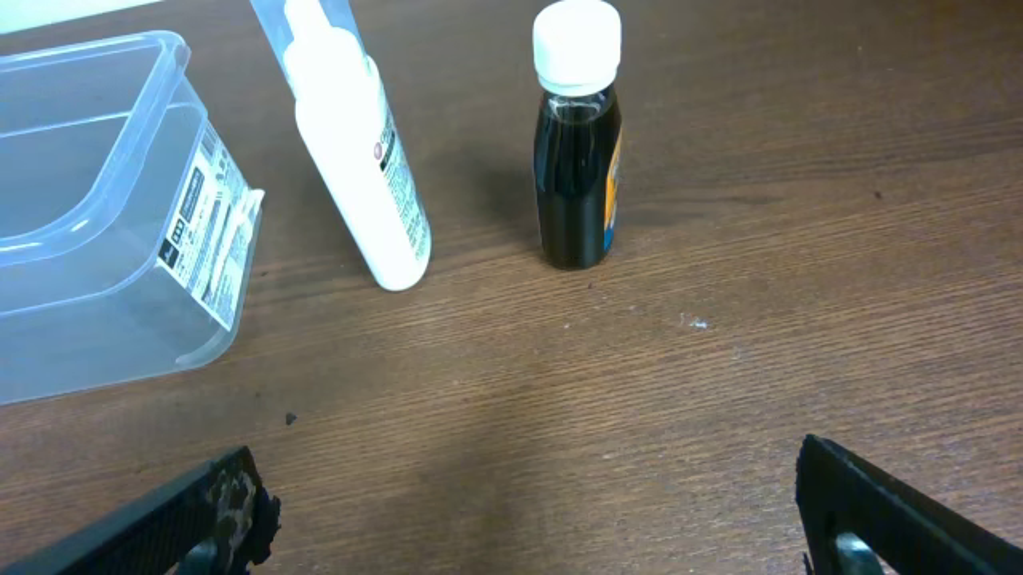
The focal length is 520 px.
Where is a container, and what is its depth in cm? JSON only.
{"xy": [130, 202], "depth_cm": 19.1}
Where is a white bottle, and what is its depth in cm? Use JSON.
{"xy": [342, 111], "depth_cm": 18.2}
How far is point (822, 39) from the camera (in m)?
0.339
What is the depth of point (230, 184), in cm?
25.1
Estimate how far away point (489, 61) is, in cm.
36.9
